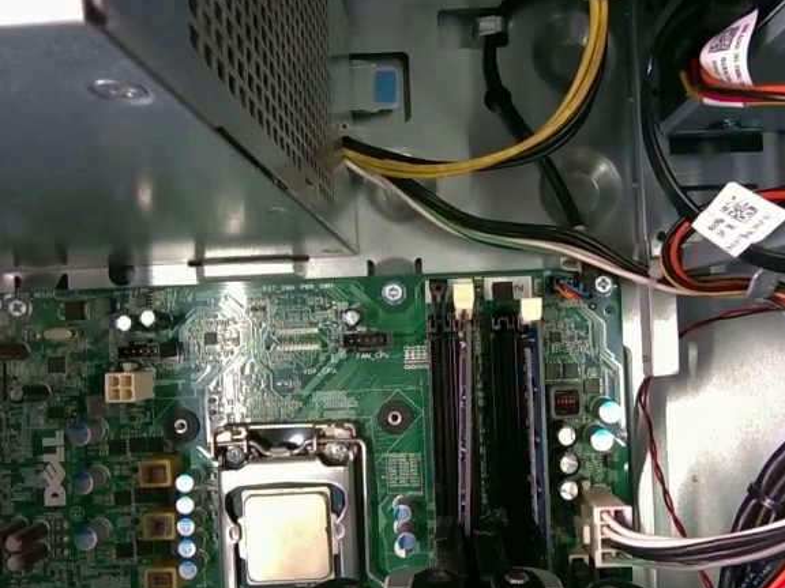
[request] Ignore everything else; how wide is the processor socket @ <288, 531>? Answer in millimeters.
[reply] 31 mm.
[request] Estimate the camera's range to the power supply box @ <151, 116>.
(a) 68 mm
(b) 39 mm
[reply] a
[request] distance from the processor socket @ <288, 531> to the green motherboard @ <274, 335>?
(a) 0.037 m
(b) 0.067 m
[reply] b
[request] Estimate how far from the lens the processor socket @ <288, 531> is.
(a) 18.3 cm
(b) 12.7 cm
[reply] a
